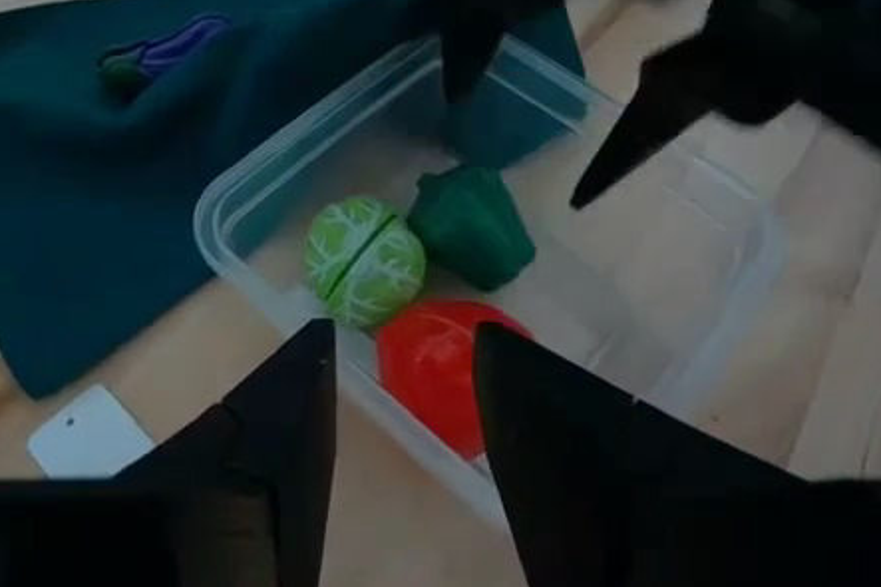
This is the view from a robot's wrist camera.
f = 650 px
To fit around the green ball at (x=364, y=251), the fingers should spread 1.8 inches.
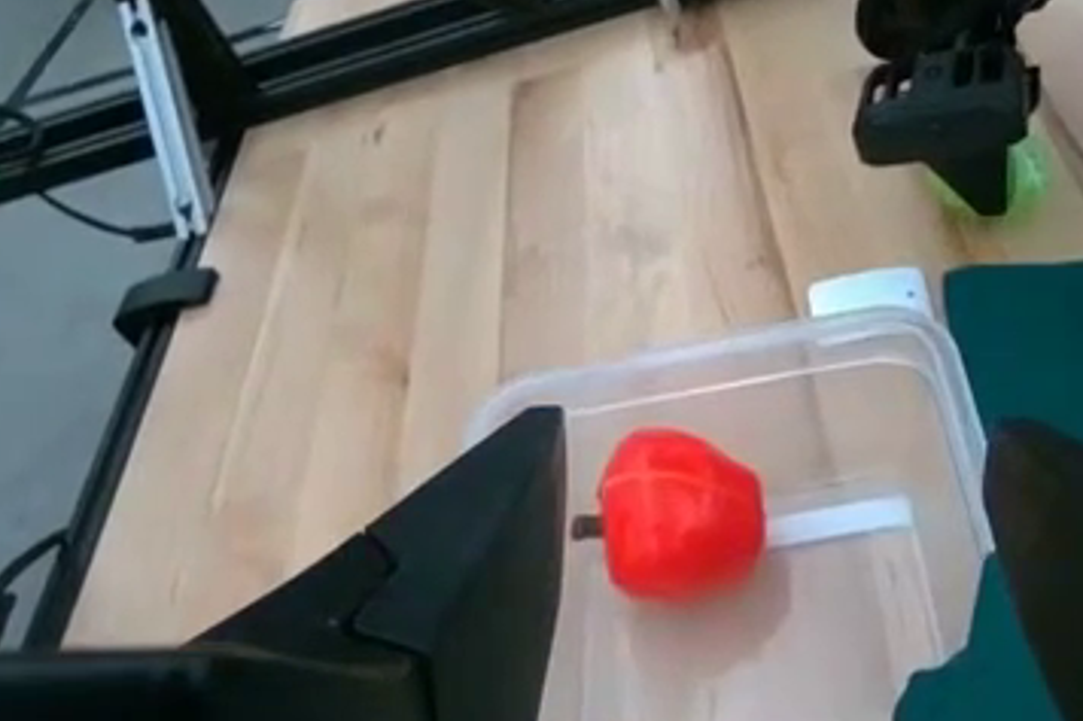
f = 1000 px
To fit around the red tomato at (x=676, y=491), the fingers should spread 2.2 inches.
